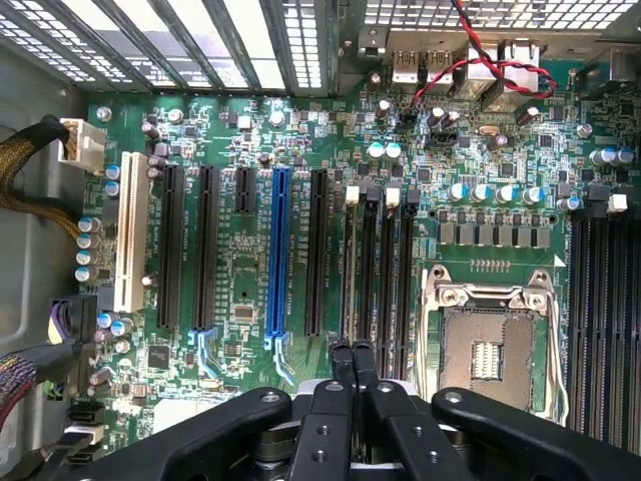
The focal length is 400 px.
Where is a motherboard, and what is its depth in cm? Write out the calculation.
Position in the image: (261, 230)
Edge pixels: (77, 272), (571, 240)
Size in the image = √((571 - 77)² + (272 - 240)²) = 495 px
Actual size ≈ 27.2 cm
Depth = focal length · actual size / size in the image = 400 · 27.2 / 495 = 22.0 cm
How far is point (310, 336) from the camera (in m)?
0.209
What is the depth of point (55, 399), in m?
0.197
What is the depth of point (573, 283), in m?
0.213
